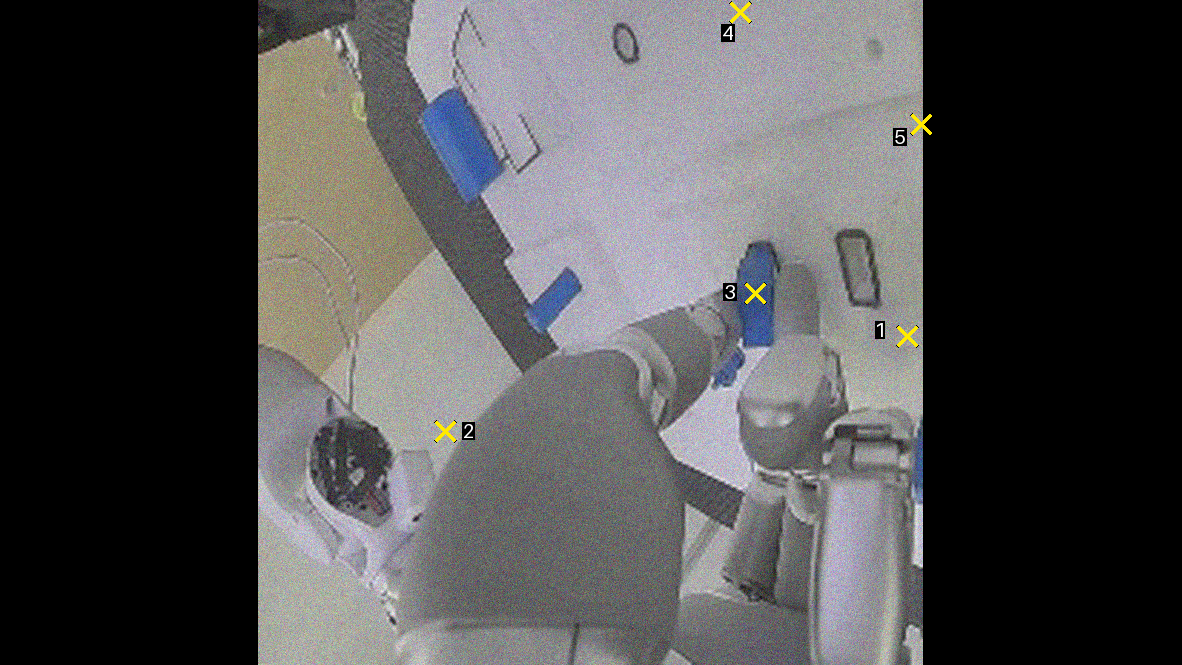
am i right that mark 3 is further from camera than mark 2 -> nope
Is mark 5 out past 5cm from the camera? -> yep
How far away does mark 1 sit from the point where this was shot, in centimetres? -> 9.6cm
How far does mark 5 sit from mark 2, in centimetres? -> 160.2cm
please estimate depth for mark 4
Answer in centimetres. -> 8.9cm
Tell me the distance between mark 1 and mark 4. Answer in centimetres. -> 9.6cm
